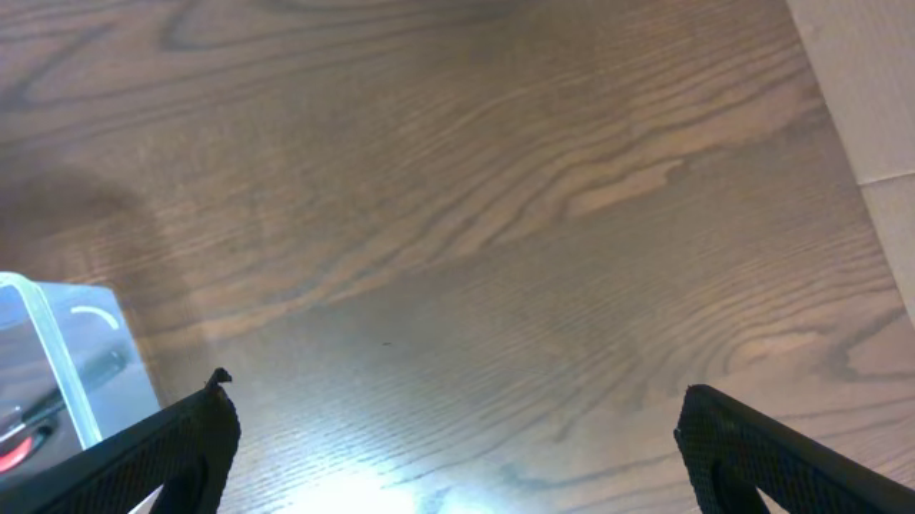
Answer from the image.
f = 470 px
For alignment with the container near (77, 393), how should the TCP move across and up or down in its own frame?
Left by 23.4 centimetres, down by 12.6 centimetres.
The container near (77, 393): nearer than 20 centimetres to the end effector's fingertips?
No.
